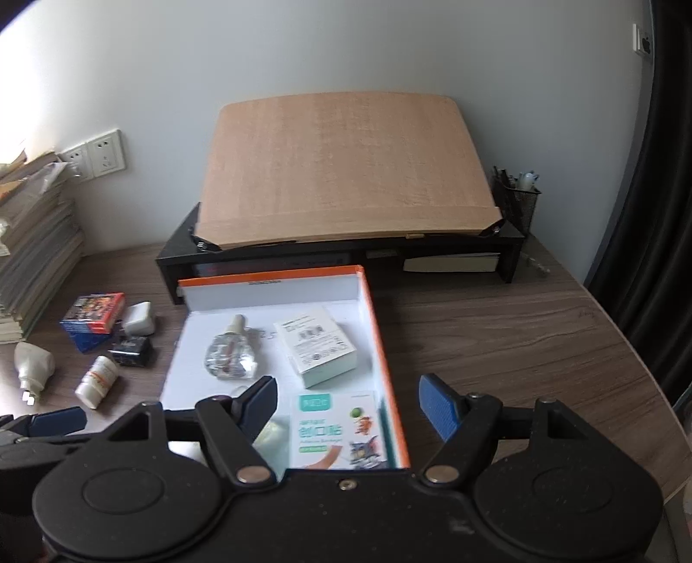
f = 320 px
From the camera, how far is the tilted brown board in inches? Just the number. 15.3
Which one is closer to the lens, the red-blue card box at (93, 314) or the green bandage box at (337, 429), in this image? green bandage box
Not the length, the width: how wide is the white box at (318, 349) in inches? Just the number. 2.4
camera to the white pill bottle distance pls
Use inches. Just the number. 10.4
